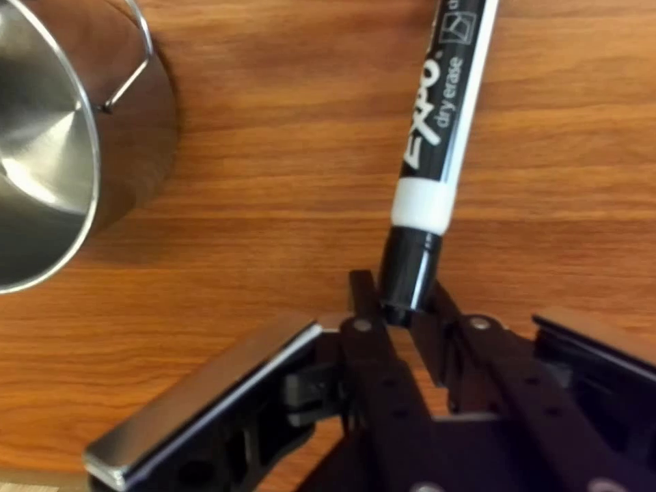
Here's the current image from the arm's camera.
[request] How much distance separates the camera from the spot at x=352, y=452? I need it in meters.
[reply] 0.089 meters
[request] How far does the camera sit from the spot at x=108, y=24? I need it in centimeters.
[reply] 14.7 centimeters
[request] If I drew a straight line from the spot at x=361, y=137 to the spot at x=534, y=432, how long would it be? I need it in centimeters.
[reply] 13.5 centimeters
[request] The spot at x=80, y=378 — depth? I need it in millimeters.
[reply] 254 millimeters
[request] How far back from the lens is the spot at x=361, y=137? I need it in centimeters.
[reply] 19.5 centimeters
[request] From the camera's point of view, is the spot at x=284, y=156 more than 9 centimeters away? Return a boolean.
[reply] true
